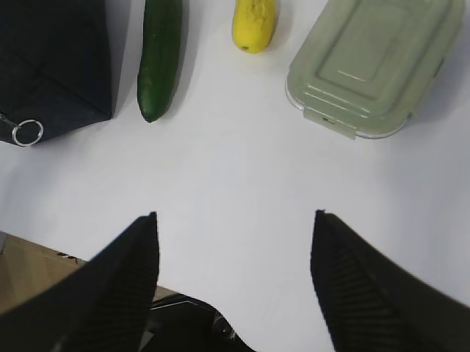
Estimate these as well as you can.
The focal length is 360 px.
1. How long is a straight line from the fingertips to the bag located at x=54, y=42? Reply in plain English.
About 301 millimetres.
